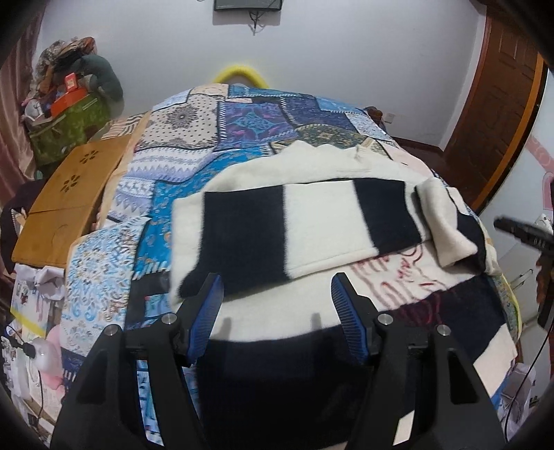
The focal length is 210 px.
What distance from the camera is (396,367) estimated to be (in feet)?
0.156

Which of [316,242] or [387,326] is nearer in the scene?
[387,326]

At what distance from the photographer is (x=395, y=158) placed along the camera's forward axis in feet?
1.251

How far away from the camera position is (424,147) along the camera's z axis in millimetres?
1788

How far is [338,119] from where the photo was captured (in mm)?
599

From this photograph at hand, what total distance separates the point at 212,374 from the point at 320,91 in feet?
5.419

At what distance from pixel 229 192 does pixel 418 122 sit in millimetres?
2161

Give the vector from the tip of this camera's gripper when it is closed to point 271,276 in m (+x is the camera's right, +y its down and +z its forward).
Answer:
(-0.005, 0.012, 0.055)

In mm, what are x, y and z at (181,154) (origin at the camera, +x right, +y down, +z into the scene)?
(-231, -167, 457)

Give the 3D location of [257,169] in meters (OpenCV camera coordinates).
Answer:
(-0.028, -0.078, 0.294)

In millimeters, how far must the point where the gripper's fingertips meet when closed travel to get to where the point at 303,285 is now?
61

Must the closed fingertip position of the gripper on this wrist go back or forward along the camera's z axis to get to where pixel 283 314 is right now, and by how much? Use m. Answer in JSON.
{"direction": "forward", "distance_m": 0.032}

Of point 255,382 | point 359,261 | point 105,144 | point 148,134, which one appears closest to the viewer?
point 255,382

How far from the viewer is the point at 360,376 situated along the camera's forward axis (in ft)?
0.382

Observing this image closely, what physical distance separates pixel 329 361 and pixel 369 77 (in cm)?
178.1

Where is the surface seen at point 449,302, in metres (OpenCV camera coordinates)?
(0.185, 0.084, 0.160)

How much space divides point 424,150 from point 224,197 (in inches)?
93.61

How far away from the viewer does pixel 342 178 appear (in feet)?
0.945

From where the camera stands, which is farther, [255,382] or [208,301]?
[255,382]

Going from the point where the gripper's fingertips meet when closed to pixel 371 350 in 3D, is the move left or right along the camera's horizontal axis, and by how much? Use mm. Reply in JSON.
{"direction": "right", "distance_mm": 34}

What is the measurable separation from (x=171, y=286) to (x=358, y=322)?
0.175 m

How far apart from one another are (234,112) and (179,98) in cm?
21.3

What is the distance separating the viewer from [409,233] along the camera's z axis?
0.789 ft

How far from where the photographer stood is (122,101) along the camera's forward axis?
3.420 ft

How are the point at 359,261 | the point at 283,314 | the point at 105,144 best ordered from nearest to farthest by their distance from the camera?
the point at 283,314
the point at 359,261
the point at 105,144

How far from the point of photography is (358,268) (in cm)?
19.9

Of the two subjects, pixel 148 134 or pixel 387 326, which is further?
pixel 148 134
